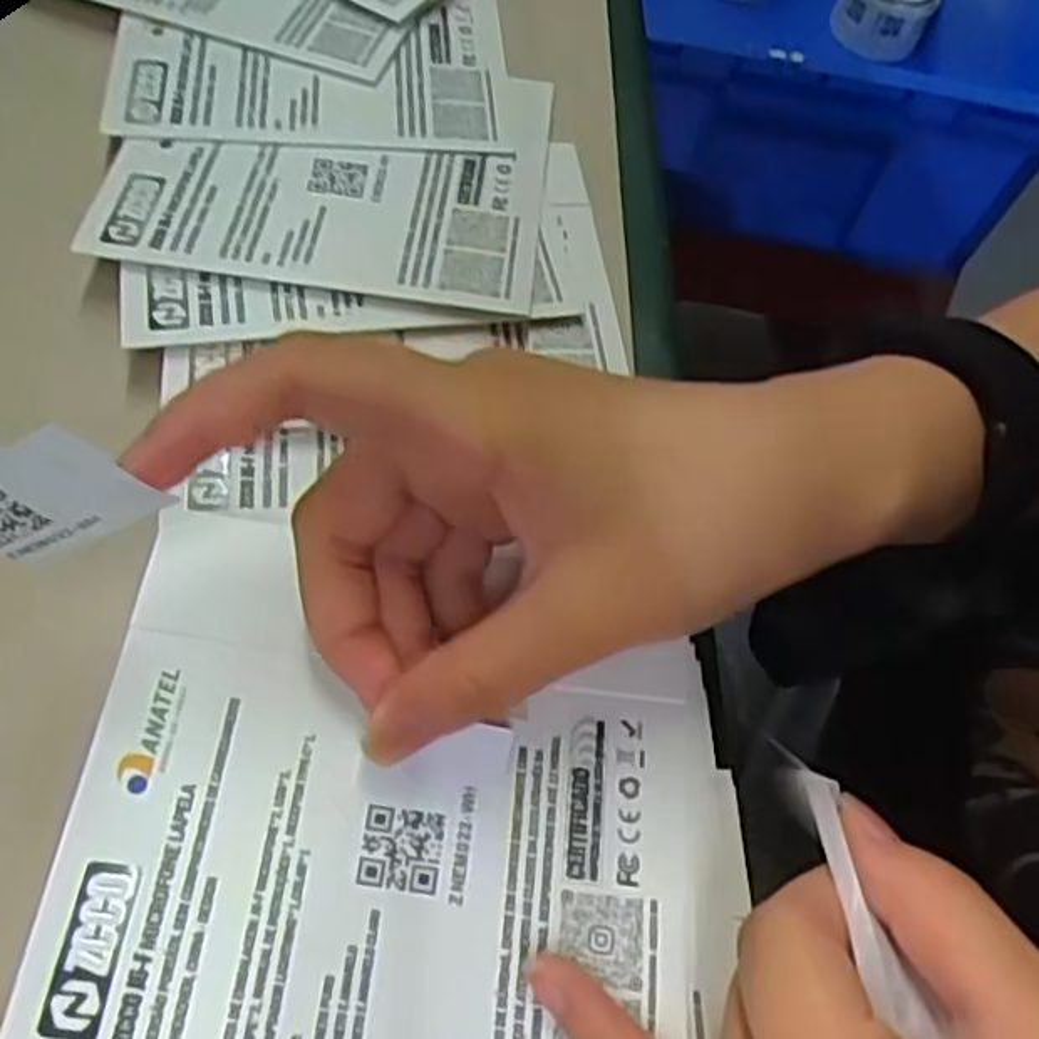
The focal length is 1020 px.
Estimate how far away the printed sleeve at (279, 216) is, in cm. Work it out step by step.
Endpoints: (98, 189), (538, 237)
True span ≈ 12.3 cm
Span in pixels = √((538 - 98)² + (237 - 189)²) = 443 px
Depth = focal length × true span / span in pixels = 1020 × 12.3 / 443 = 28.3 cm
